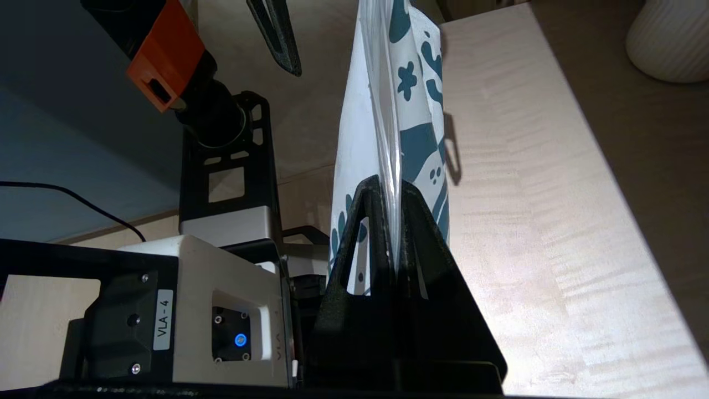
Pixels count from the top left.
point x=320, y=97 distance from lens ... 135 centimetres.
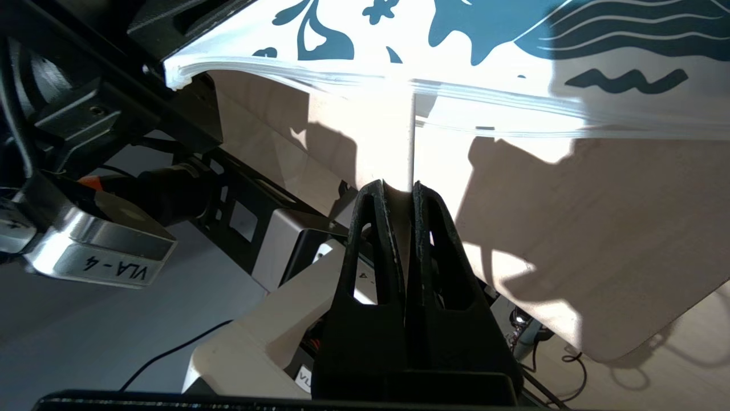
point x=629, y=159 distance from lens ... 17 centimetres.
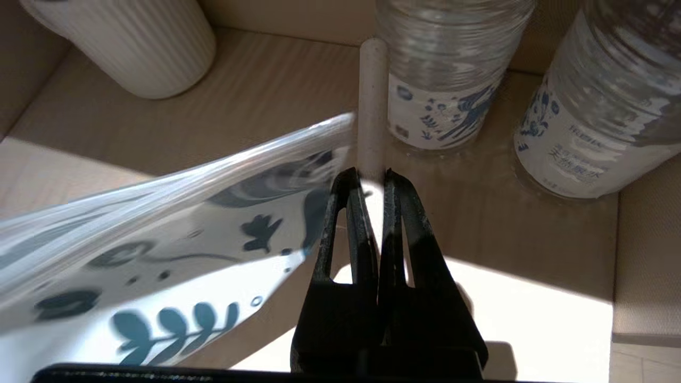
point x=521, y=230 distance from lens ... 21 centimetres.
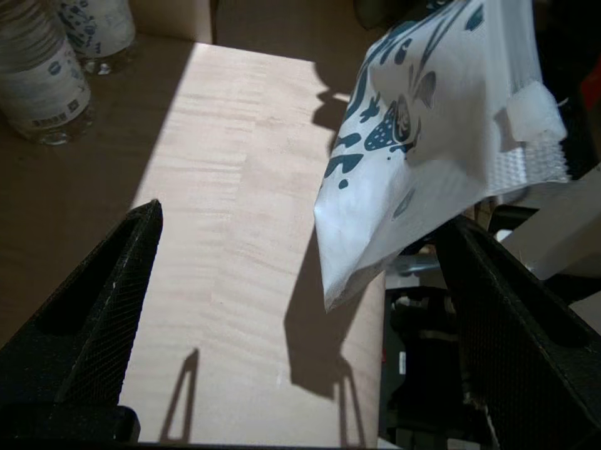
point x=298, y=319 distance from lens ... 29 centimetres.
